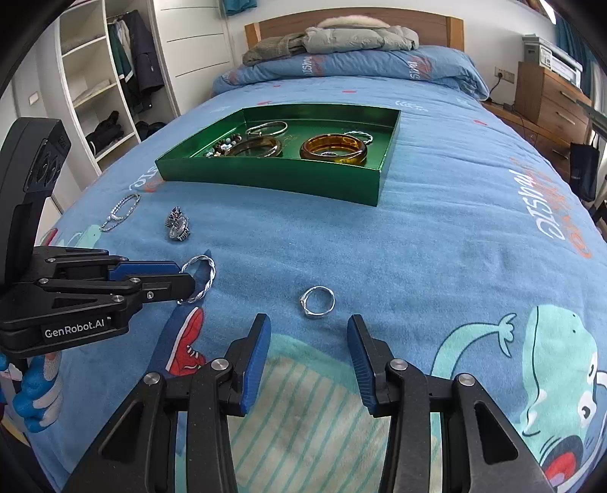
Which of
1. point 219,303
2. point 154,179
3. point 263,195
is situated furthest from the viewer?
point 154,179

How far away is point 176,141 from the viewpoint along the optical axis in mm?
438

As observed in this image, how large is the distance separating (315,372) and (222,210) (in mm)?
162

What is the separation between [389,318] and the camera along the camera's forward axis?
0.122 meters

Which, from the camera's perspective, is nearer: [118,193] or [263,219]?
[263,219]

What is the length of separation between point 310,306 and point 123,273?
12.9cm

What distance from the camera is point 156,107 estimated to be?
113.2 centimetres

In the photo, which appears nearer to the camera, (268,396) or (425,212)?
(268,396)

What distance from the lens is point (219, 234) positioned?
18.1 cm

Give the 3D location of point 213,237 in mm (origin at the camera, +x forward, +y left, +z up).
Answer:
(180, 79, 17)

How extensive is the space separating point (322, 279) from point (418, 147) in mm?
239

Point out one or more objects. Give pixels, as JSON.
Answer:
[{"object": "small silver ring", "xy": [318, 302]}]

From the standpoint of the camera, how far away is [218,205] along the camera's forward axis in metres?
0.210

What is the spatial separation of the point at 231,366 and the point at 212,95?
164.1 centimetres

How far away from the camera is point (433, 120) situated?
0.356m

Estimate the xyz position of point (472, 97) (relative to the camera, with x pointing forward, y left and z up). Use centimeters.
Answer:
(72.6, -80.2, 79.3)

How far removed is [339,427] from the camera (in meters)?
0.090

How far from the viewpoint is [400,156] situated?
0.242 metres
